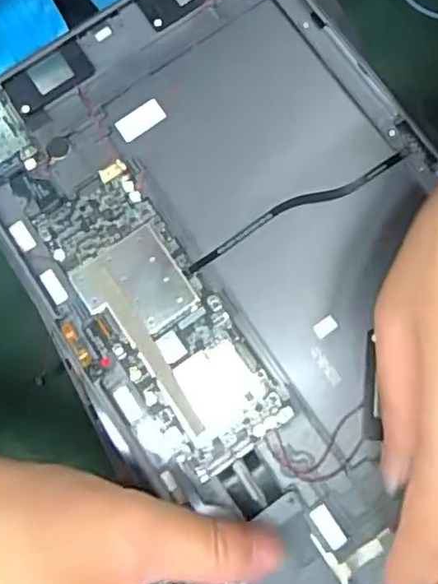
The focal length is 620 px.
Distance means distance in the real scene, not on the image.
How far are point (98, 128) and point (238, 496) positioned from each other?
6.17 inches

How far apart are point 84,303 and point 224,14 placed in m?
0.14

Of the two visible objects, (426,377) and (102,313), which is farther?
(102,313)

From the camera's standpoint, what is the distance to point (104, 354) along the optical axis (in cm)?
25.4

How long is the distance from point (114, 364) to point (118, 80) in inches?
4.74

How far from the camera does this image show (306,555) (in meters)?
0.25

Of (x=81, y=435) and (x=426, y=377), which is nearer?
(x=426, y=377)

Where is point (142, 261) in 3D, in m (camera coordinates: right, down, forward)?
(-0.030, -0.014, 0.255)

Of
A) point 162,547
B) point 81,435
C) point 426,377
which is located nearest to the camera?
point 426,377

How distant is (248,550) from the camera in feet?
0.74

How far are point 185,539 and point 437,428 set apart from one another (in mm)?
93

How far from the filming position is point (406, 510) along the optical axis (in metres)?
0.19

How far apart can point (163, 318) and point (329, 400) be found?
72mm

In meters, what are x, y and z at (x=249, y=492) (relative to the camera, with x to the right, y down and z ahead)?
(0.012, 0.072, 0.247)

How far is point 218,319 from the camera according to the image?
253 mm

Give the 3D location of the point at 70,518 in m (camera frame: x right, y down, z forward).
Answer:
(-0.045, 0.067, 0.205)

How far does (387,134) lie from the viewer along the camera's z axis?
25.2 centimetres

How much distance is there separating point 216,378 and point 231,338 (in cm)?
1.6

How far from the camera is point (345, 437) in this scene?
247mm

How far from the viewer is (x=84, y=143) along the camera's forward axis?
26.1 centimetres

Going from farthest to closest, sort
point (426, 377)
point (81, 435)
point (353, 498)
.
point (81, 435), point (353, 498), point (426, 377)

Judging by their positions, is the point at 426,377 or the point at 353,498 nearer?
the point at 426,377

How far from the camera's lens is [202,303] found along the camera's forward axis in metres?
0.25
